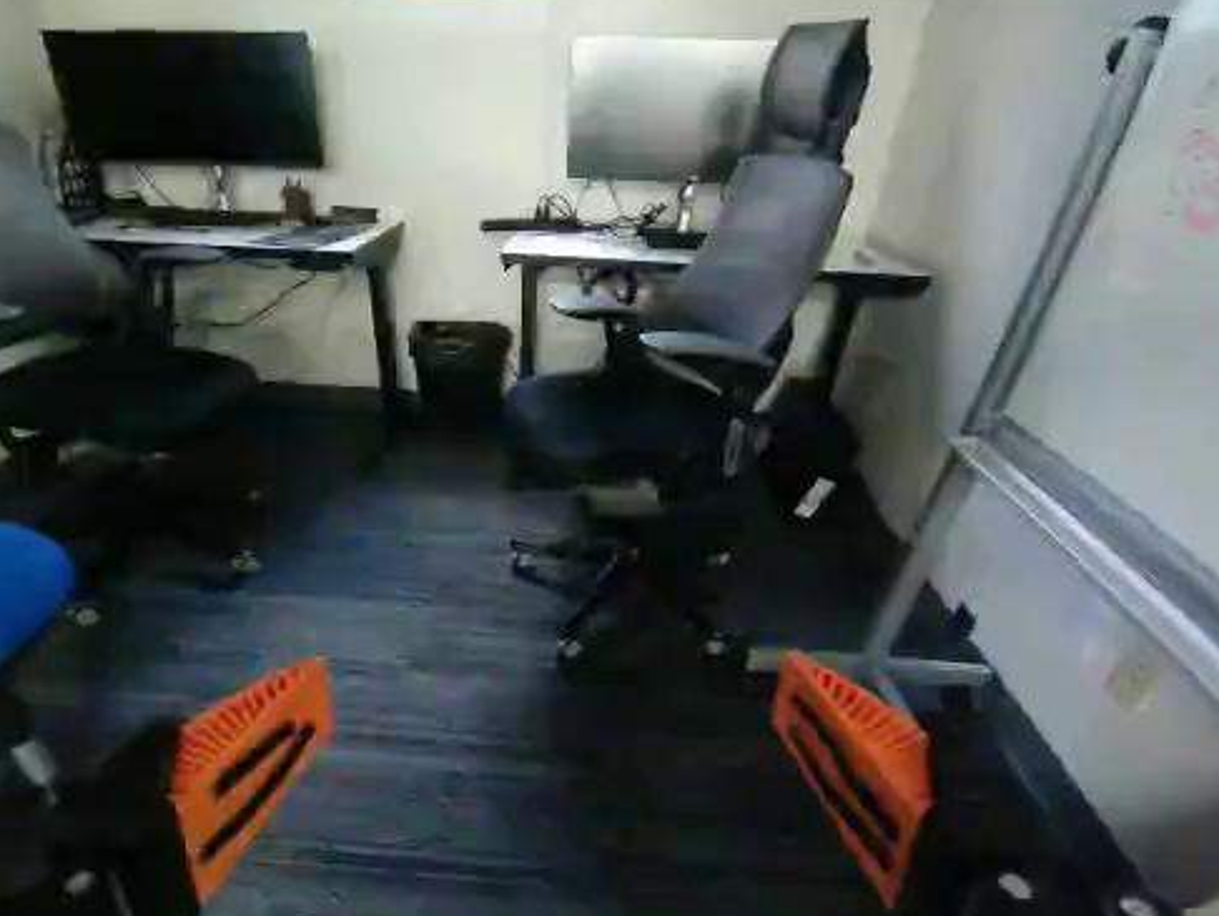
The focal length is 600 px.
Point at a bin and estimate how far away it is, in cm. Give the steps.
Position in the image: (457, 372)
Edge pixels: (460, 322), (460, 425)
Apparent size = 425 - 322 = 103 px
True size ≈ 38.7 cm
Depth = focal length * true size / apparent size = 600 * 38.7 / 103 = 225.4 cm
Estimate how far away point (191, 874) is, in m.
0.122
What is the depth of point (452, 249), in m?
2.241
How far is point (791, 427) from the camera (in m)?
2.123
